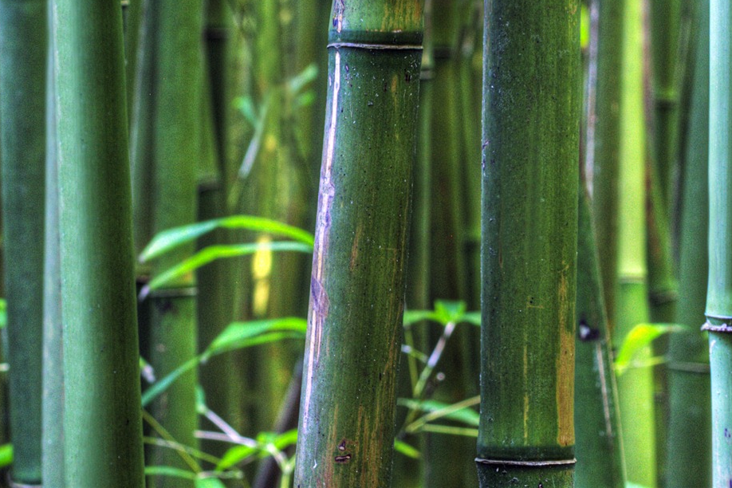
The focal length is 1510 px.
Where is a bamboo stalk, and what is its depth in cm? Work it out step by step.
Position in the image: (595, 372)
Endpoints: (582, 190), (601, 486)
Apparent size = √((601 - 582)² + (486 - 190)²) = 297 px
Physical size ≈ 29.2 cm
Distance from the camera = focal length · physical size / apparent size = 1510 · 29.2 / 297 = 148.5 cm
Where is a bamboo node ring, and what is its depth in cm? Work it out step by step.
Position in the image: (526, 463)
Endpoints: (475, 463), (576, 463)
Apparent size = 576 - 475 = 101 px
Physical size ≈ 8.8 cm
Distance from the camera = focal length · physical size / apparent size = 1510 · 8.8 / 101 = 131.6 cm
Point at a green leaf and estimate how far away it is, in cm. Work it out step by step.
Position in the image: (226, 222)
Endpoints: (147, 244), (311, 233)
Apparent size = √((311 - 147)² + (244 - 233)²) = 164 px
Physical size ≈ 18.4 cm
Distance from the camera = focal length · physical size / apparent size = 1510 · 18.4 / 164 = 169.4 cm
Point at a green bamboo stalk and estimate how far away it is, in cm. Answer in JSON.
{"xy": [628, 231], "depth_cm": 215.3}
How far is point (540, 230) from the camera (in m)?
1.30
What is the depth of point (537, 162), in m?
1.29
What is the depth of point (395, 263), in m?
1.28
